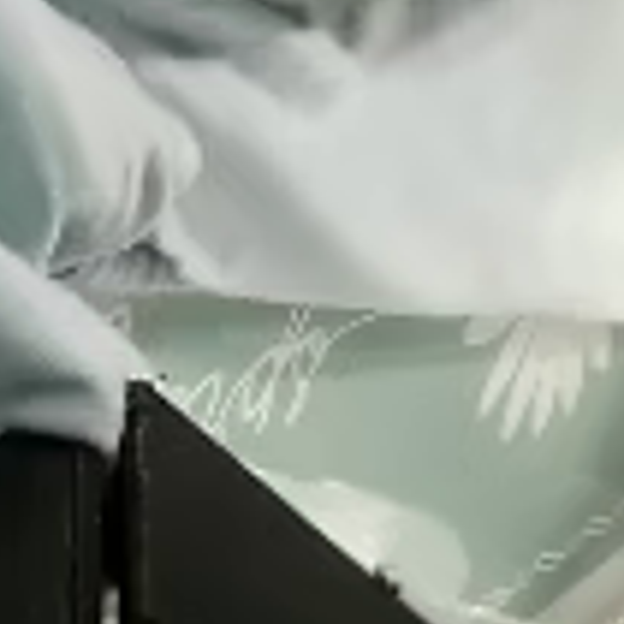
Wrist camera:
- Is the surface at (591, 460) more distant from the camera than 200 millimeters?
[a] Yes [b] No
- a
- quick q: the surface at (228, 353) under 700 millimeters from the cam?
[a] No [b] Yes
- b
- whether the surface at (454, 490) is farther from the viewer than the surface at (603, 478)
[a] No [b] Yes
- a
